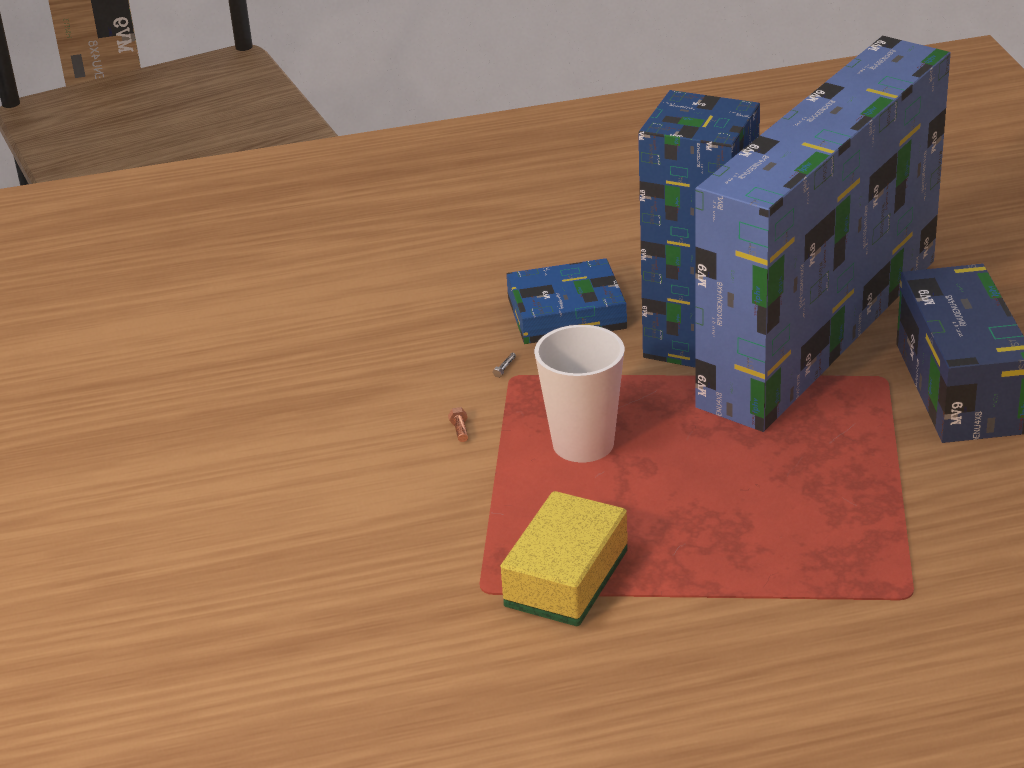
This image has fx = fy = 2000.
Estimate the extra distance from the camera to pixel (253, 115) compared with the sponge at pixel (564, 558).
=> With the sponge at pixel (564, 558) set to zero depth, pixel (253, 115) sits at 5.5 ft.
How much distance separates the camera from the bolt at pixel (459, 422)?
=> Along the camera's viewing axis, the bolt at pixel (459, 422) is 5.0 ft out.
Checking: how far is the box at pixel (816, 229) from my camera right now?
=> The range from the camera to the box at pixel (816, 229) is 4.8 ft.
Between the sponge at pixel (564, 558) and the bolt at pixel (459, 422), how far is it?
=> The distance from the bolt at pixel (459, 422) to the sponge at pixel (564, 558) is 0.7 ft.
